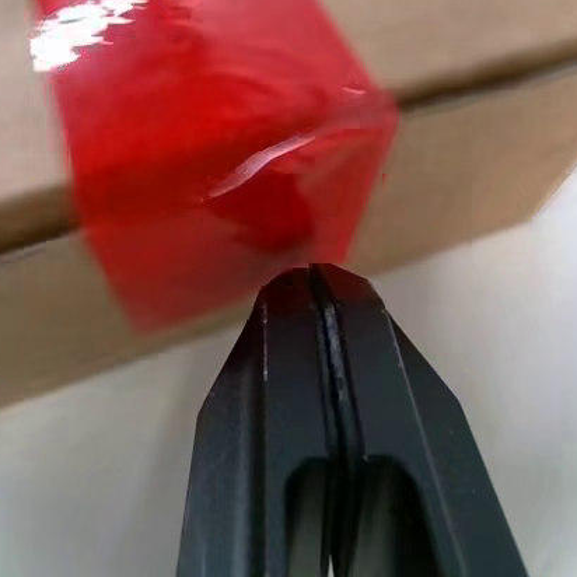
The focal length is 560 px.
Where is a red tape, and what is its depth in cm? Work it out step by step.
Pixel: (228, 128)
Opposite edges: (73, 168), (370, 81)
Span in the image = √((370 − 73)² + (168 − 81)²) = 309 px
Real span ≈ 4.1 cm
Distance = focal length × real span ÷ span in the image = 560 × 4.1 ÷ 309 = 7.4 cm
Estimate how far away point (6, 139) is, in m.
0.073
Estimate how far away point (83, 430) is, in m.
0.106
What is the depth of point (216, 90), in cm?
7.5
